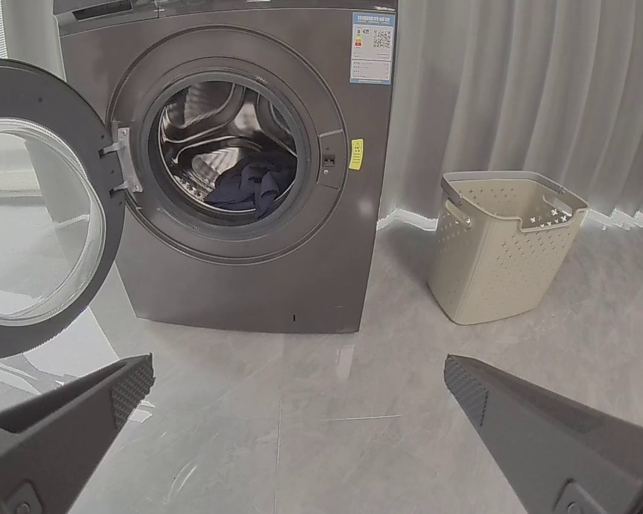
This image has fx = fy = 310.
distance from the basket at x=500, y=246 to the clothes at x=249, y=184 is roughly 58.2 centimetres
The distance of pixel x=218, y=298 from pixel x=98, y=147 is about 42.5 centimetres.
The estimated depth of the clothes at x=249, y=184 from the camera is 64.9 centimetres.
